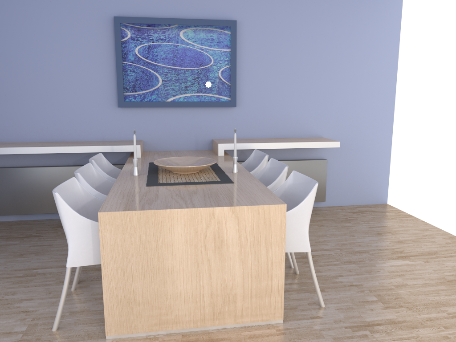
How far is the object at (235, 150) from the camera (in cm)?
307.5
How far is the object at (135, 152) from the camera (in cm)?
295.5
